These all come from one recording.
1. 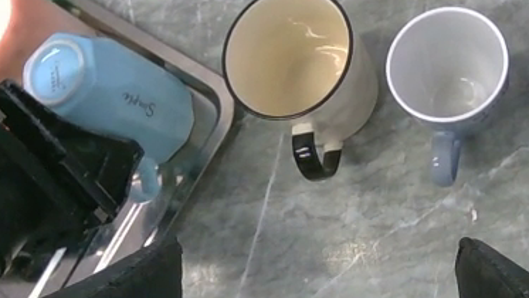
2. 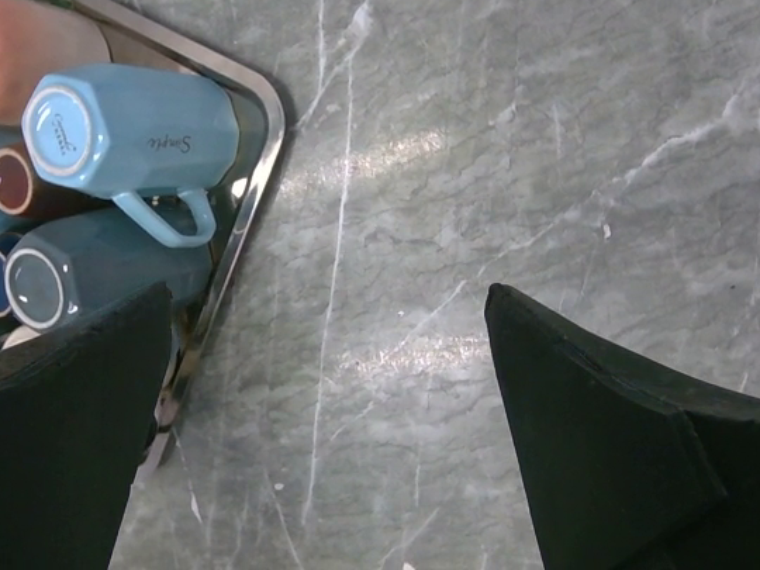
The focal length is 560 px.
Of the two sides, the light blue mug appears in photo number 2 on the left.
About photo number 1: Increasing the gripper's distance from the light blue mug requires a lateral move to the right.
